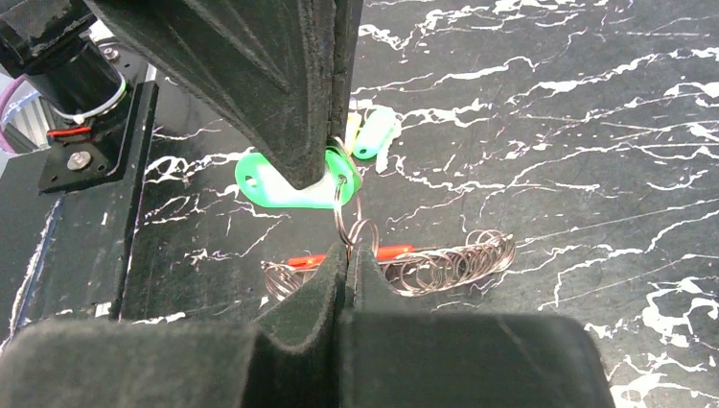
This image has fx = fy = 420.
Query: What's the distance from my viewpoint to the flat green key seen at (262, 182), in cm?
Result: 15.3
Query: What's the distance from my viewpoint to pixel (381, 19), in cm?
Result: 41.3
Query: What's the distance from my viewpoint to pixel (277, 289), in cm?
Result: 26.1
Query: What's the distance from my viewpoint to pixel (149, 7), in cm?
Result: 11.2
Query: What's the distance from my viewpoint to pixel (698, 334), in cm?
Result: 21.1
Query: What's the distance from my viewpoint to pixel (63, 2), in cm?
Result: 31.0
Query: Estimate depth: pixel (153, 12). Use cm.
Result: 11.3
